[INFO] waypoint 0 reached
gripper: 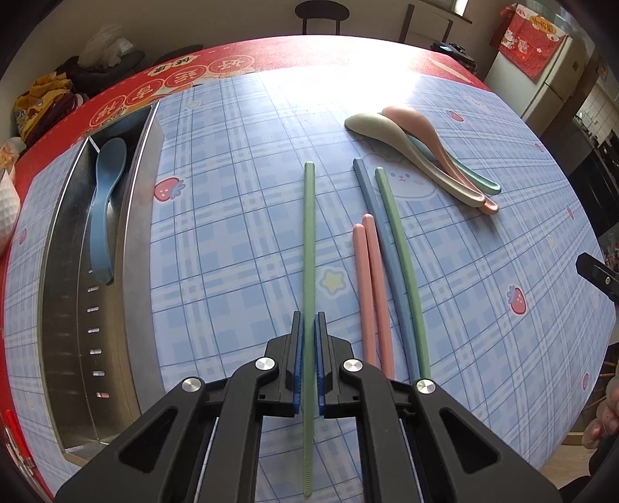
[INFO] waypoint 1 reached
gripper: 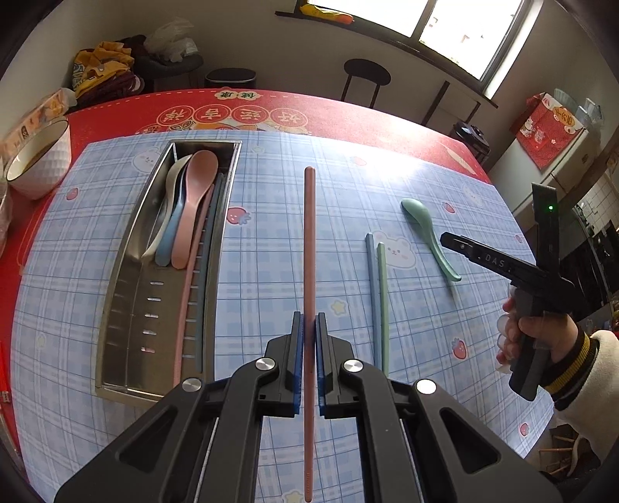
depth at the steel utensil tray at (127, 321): 16 centimeters
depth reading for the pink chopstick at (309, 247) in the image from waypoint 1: 13 centimeters
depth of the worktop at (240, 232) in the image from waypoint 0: 15 centimeters
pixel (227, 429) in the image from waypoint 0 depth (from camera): 5 centimeters
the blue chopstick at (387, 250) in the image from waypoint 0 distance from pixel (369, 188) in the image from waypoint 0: 5 centimeters
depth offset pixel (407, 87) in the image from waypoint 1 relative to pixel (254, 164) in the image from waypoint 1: 72 centimeters
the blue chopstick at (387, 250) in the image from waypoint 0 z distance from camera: 15 centimeters
